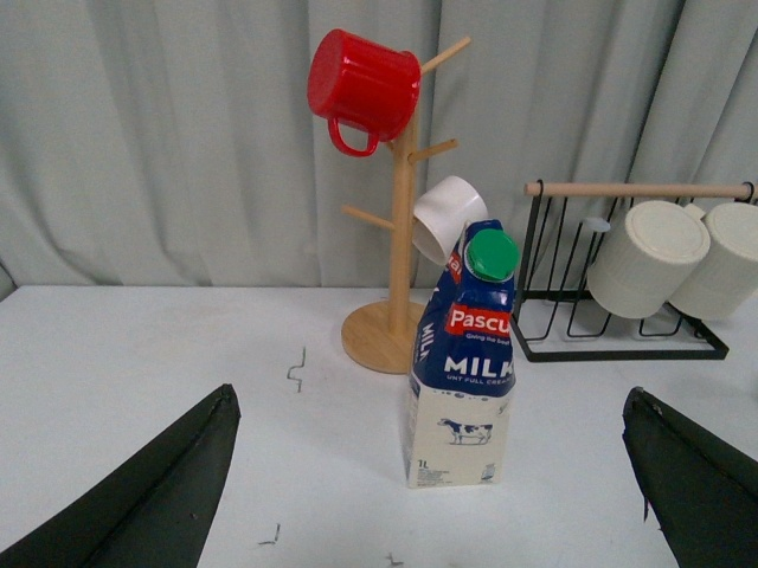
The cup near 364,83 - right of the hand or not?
no
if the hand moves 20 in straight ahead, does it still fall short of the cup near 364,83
no
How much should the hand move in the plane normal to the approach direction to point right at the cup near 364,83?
0.8 in to the left, 1.1 in up
